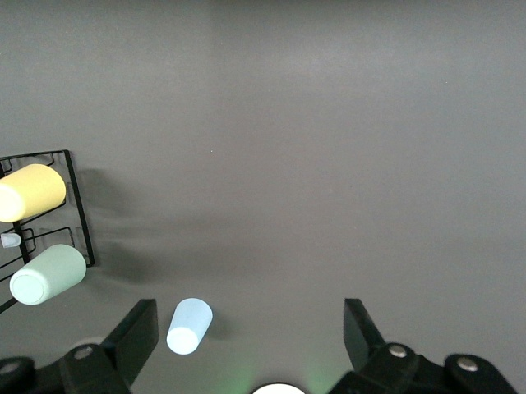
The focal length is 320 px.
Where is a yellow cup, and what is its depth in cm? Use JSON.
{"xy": [31, 190], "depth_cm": 45.7}
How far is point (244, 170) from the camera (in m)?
0.570
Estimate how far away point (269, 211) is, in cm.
58.8
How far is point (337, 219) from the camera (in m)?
0.589
